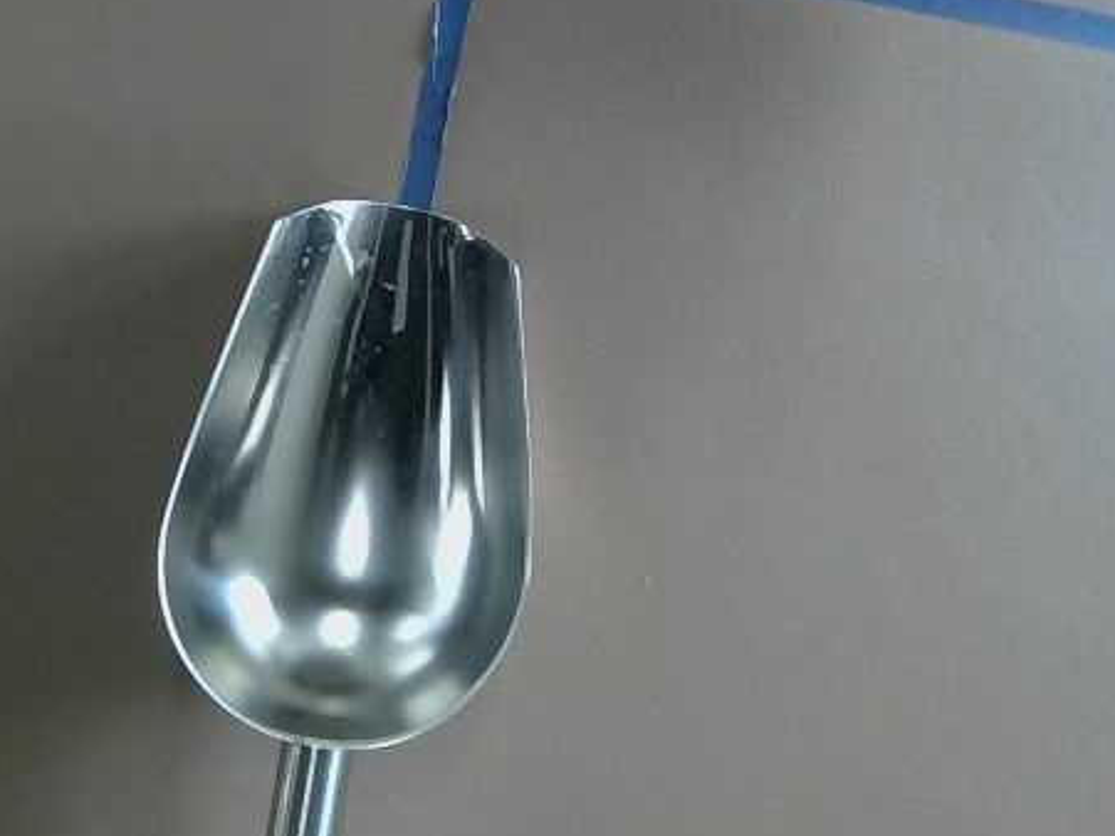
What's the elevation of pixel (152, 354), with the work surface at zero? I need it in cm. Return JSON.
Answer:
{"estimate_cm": 0.0}
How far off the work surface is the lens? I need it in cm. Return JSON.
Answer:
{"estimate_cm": 34.3}
